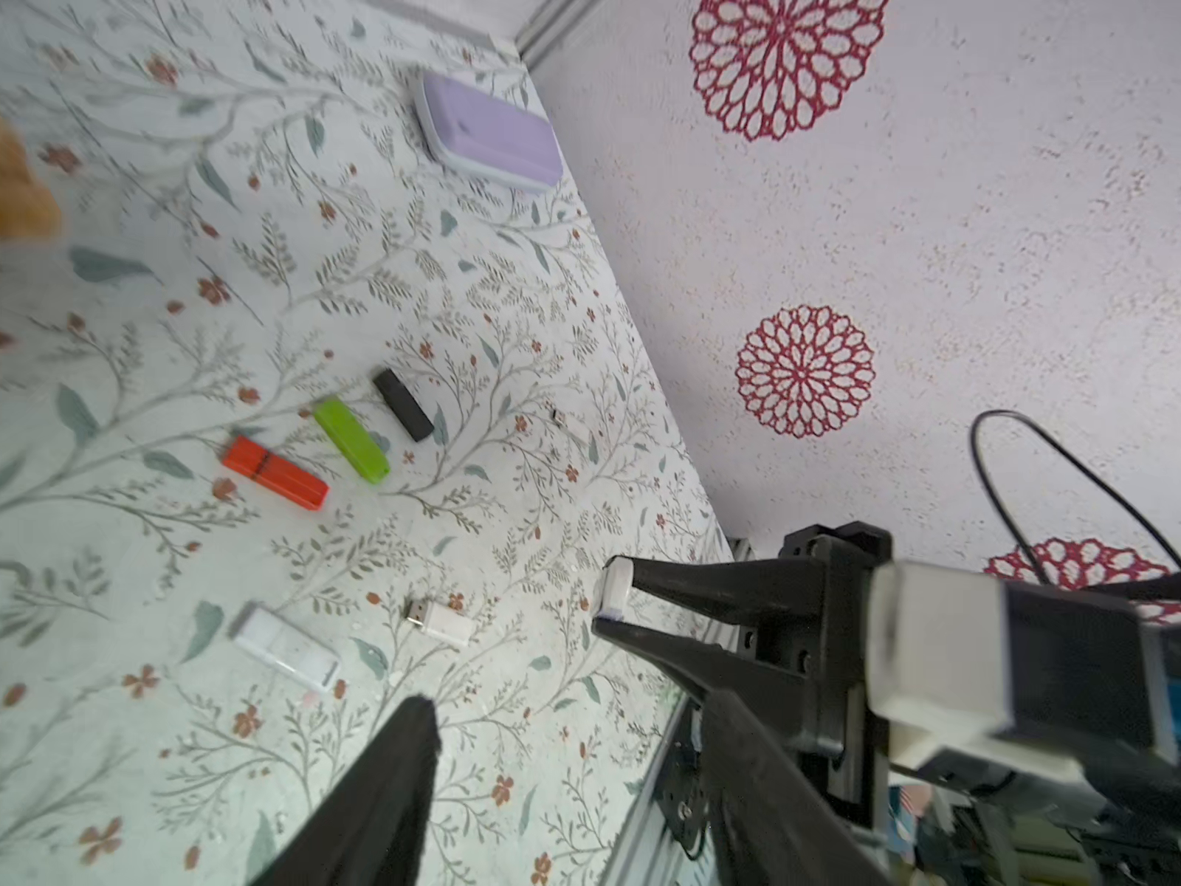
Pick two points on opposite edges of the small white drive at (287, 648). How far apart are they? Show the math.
Real size ≈ 5.6 cm
Endpoints: (242, 622), (335, 677)
Apparent size = √((335 - 242)² + (677 - 622)²) = 108 px
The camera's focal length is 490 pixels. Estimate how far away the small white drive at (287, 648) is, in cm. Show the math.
Depth = focal length · real size / apparent size = 490 · 5.6 / 108 = 25.4 cm
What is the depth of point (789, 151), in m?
0.608
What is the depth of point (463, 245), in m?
0.456
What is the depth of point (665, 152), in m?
0.678
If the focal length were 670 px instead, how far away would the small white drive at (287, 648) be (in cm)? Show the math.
Depth = focal length · real size / apparent size = 670 · 5.6 / 108 = 34.7 cm
